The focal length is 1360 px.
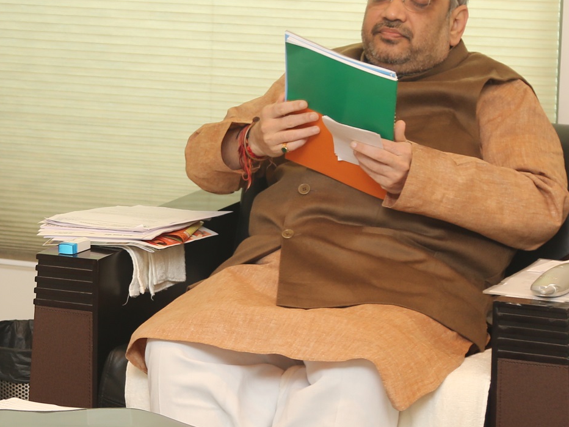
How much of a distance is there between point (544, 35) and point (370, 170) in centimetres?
91

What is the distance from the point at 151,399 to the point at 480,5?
134cm

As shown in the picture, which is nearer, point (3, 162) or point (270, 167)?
point (270, 167)

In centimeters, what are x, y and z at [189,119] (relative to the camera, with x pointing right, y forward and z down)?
(-25, 352, -24)

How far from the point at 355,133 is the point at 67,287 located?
0.60 m

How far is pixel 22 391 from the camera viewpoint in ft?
9.56

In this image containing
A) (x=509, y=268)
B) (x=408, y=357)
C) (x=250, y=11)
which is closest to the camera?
(x=408, y=357)

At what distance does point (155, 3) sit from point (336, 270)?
1.24m

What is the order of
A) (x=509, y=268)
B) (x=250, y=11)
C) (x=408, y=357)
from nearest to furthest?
(x=408, y=357), (x=509, y=268), (x=250, y=11)

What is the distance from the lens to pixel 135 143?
3.58 meters

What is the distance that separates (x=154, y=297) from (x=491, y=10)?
111 cm

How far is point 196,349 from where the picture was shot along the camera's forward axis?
2444 millimetres

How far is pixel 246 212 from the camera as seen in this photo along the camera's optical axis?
2967mm

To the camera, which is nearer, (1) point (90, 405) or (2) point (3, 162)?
(1) point (90, 405)

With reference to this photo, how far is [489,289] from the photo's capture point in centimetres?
241

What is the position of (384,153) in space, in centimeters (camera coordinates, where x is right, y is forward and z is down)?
(18, 246, -11)

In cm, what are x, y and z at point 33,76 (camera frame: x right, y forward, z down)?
(-68, 363, -37)

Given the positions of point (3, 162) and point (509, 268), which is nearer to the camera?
point (509, 268)

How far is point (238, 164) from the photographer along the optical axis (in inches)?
110

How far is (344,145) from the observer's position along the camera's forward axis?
8.28ft

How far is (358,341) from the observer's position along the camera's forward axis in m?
2.34

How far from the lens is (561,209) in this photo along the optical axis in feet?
8.49

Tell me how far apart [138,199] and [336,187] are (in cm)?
105
